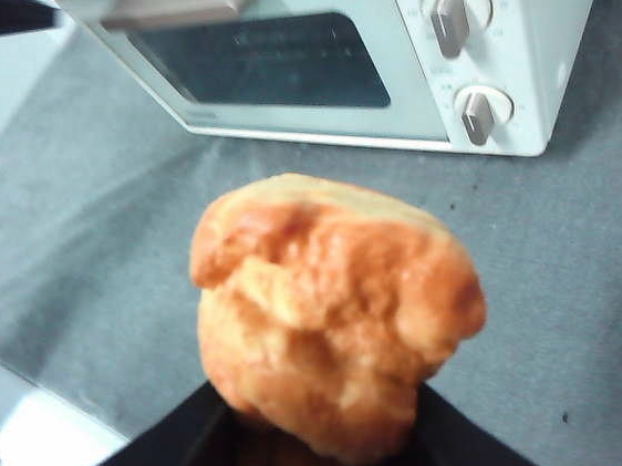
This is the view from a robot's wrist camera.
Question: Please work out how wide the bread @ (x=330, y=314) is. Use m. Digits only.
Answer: 0.047

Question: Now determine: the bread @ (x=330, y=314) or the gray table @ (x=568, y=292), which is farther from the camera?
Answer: gray table

